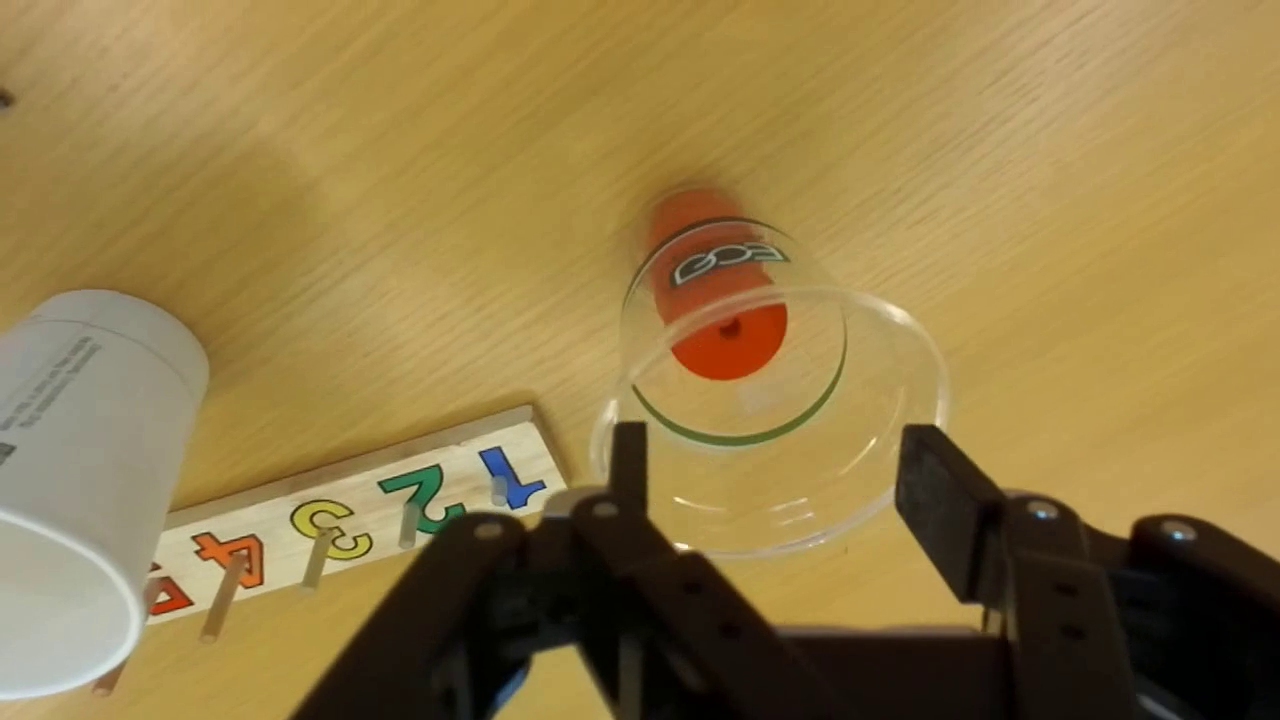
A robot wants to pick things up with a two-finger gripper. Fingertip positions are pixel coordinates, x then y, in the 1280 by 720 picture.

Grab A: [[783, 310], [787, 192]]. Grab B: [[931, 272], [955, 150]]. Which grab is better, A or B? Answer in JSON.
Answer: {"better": "A", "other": "misses"}

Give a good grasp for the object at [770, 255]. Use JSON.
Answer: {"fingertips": [[575, 342], [882, 236]]}

